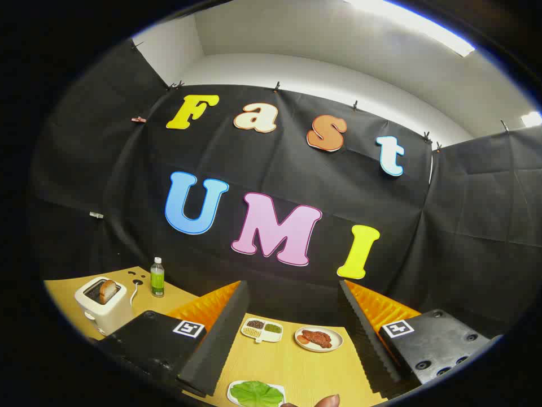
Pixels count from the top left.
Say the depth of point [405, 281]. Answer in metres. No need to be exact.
0.70 m
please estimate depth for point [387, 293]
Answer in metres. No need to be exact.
0.74 m
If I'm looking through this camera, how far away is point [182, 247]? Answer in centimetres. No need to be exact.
82 cm
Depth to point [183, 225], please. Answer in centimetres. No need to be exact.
84 cm
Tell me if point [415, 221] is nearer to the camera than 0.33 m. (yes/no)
no
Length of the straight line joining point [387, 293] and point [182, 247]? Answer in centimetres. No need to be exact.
110 cm
